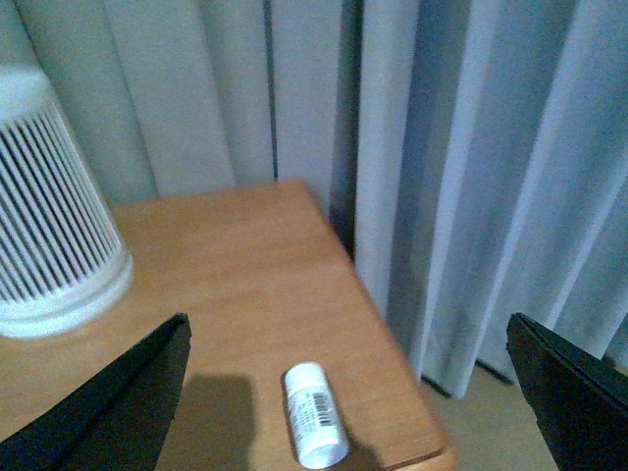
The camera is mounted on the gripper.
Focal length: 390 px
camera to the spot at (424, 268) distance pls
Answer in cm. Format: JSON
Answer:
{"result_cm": 58.5}
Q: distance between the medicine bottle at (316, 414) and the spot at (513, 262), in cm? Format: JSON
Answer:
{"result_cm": 56.1}
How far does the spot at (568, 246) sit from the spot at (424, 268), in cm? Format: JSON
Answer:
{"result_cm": 25.8}
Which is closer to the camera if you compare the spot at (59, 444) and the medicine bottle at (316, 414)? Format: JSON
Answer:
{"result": "spot at (59, 444)"}
